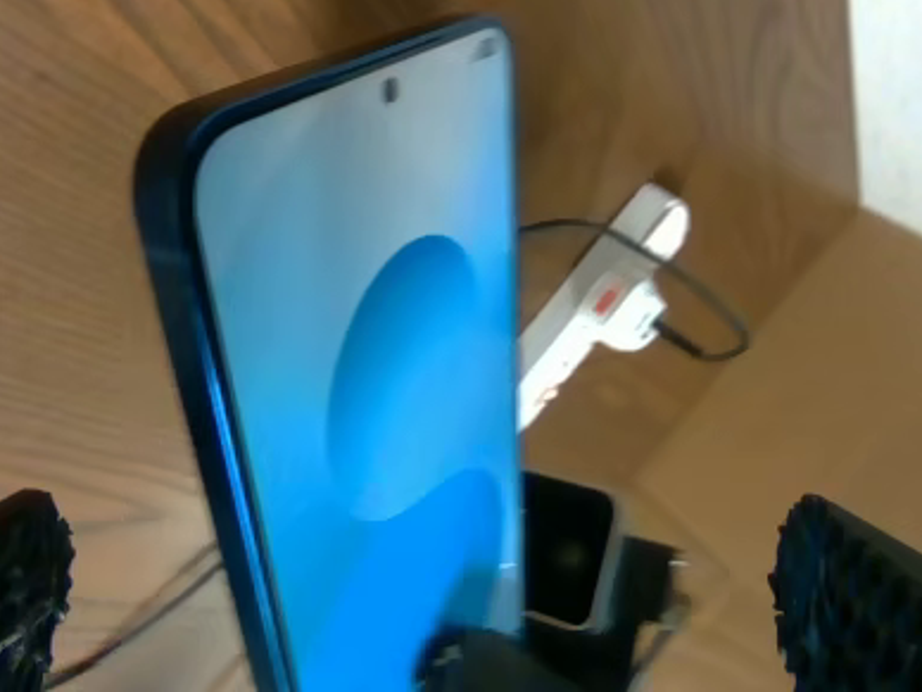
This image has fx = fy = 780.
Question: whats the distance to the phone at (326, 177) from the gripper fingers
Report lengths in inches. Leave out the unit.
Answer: 1.8

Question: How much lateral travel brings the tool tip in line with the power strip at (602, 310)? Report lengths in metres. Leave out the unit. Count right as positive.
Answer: +0.111

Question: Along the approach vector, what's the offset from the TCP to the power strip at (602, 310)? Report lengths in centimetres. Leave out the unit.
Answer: 36.8

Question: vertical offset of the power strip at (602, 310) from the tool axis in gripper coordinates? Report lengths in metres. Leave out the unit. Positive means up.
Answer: -0.175

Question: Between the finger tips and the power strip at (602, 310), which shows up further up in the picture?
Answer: the power strip at (602, 310)

